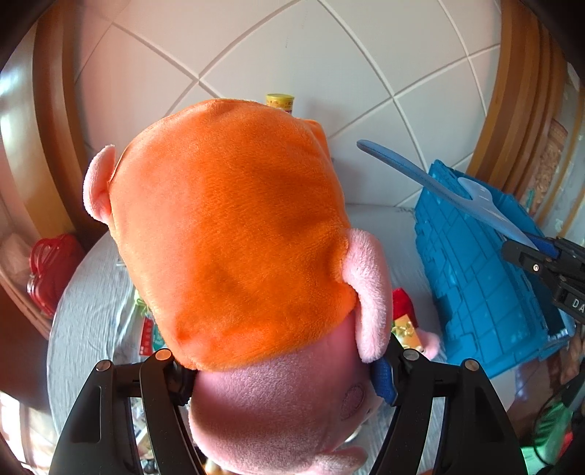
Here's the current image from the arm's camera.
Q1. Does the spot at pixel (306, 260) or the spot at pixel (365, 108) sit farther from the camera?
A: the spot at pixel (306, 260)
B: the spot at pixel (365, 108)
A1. B

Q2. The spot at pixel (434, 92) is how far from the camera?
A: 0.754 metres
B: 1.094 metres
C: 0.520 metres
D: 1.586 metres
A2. C

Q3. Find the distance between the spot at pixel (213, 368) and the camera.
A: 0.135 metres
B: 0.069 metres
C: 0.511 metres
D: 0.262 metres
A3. B

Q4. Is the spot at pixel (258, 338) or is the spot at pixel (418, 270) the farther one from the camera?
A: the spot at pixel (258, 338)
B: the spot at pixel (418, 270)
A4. B

